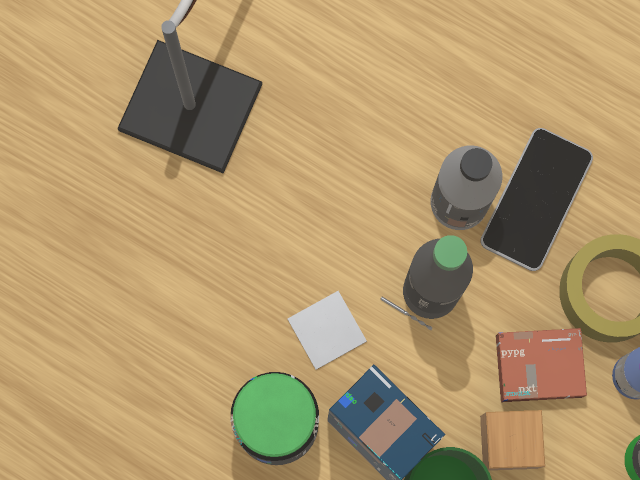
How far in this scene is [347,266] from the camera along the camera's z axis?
163.3cm

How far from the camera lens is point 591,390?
1610 millimetres

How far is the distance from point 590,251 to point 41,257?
0.58m

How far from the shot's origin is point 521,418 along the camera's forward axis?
1.55 meters

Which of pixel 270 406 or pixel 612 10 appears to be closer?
pixel 270 406

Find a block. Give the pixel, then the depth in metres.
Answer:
(512, 440), 1.544 metres

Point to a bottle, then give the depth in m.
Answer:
[437, 277], 1.454 m

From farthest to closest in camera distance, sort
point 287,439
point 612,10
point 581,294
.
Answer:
point 612,10 > point 581,294 > point 287,439

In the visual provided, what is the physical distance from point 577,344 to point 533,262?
10.0cm

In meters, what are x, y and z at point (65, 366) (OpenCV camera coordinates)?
(-0.267, 0.132, 1.611)

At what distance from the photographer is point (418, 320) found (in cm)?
162.0

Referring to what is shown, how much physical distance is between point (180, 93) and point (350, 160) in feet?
0.65

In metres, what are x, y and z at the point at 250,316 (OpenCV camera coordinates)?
(-0.073, 0.081, 1.623)

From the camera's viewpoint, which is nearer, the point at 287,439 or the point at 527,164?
the point at 287,439

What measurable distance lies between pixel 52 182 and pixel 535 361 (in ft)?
1.79

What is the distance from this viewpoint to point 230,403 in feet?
5.27

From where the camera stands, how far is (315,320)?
161.8 centimetres

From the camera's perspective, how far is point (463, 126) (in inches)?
65.48

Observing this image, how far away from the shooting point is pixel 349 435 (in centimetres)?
150.9
